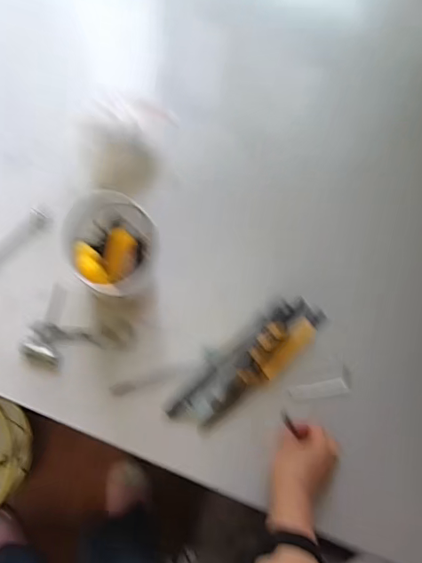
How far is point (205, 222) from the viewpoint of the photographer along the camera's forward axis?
4.432ft

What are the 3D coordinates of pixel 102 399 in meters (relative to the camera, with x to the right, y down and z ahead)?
(-0.138, 0.152, 0.604)

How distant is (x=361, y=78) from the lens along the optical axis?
1.12 m

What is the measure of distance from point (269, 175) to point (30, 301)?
2.644 ft

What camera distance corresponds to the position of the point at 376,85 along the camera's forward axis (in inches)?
43.57

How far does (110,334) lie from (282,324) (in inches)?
8.25

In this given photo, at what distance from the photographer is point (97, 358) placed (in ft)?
2.00

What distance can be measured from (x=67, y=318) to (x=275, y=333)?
10.28 inches

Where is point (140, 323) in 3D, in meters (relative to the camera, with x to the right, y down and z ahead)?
(-0.090, 0.057, 0.624)

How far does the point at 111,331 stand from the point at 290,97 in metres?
0.78

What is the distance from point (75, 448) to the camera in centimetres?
114.8

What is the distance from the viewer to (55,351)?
1.970ft

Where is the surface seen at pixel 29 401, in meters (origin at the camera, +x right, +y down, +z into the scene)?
(-0.228, 0.152, 0.589)

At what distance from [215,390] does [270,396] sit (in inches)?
2.85

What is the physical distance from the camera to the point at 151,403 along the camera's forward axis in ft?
2.01

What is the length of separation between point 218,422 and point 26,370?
0.814 feet

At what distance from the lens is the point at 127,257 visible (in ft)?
1.74

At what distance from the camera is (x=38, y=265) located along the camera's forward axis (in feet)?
2.01
